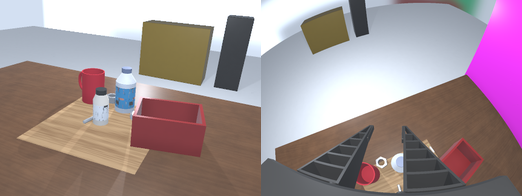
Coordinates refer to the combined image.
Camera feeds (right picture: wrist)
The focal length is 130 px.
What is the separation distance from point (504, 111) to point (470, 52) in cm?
184.6

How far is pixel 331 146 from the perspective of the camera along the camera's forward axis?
46.7cm

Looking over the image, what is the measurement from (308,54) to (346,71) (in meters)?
1.247

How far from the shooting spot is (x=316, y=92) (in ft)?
4.756

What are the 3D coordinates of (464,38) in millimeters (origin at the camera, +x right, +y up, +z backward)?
(1519, 1293, -2138)

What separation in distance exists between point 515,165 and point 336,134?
0.866 m

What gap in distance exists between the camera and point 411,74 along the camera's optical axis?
5.033 ft

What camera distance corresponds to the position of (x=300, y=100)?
140.0cm

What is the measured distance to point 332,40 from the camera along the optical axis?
1.980 m

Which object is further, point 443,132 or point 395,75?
point 395,75

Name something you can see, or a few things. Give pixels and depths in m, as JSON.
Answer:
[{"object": "plug", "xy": [431, 148], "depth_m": 0.437}, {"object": "nut", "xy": [378, 159], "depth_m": 0.416}, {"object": "bin", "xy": [462, 159], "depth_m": 0.398}, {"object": "mug", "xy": [368, 174], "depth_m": 0.398}, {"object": "bottle", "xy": [398, 163], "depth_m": 0.306}]

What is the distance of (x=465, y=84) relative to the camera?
61.9 cm

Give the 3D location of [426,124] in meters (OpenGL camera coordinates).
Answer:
(0.147, -0.113, -0.504)

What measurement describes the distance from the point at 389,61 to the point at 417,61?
0.400m

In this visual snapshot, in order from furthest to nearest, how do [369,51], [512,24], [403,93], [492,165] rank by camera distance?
[369,51] → [403,93] → [492,165] → [512,24]

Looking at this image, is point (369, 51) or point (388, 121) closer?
point (388, 121)

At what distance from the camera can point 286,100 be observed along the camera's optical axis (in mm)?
1418

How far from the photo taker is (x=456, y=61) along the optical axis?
1670 mm
